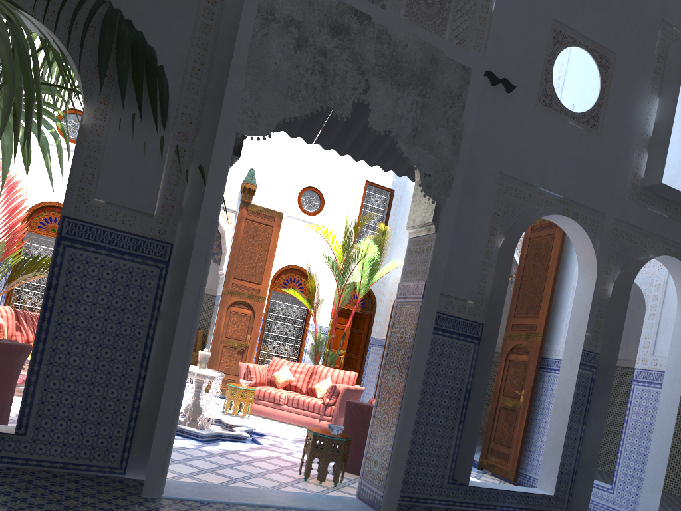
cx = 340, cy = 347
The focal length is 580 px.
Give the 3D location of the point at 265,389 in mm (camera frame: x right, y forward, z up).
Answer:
(-835, 6500, -468)

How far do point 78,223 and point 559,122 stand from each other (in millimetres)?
2819

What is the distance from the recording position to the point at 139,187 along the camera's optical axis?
8.63ft

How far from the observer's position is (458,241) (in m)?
3.33

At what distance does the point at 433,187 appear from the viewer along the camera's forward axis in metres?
2.92

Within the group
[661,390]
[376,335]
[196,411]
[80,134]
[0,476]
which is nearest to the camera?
[0,476]

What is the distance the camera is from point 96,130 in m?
2.55

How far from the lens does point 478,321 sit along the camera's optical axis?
3433mm

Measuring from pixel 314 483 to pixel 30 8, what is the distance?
9.41ft

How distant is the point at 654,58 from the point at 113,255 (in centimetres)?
367

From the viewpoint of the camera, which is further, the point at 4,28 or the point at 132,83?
the point at 132,83

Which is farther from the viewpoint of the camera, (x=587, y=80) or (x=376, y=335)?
(x=376, y=335)

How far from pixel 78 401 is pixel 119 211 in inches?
34.1

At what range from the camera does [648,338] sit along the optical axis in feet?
14.3

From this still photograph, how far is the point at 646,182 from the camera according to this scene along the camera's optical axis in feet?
12.7

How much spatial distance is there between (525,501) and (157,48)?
10.6ft

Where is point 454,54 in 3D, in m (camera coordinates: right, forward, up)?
(0.57, 2.92, 1.47)

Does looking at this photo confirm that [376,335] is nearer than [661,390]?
No

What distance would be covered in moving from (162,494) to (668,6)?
14.3 feet

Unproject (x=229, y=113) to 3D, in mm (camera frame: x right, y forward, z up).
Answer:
(-477, 2493, 1002)

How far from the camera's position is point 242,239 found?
743cm

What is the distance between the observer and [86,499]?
2.28 metres

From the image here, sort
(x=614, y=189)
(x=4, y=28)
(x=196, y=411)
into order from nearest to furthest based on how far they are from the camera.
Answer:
(x=4, y=28)
(x=614, y=189)
(x=196, y=411)
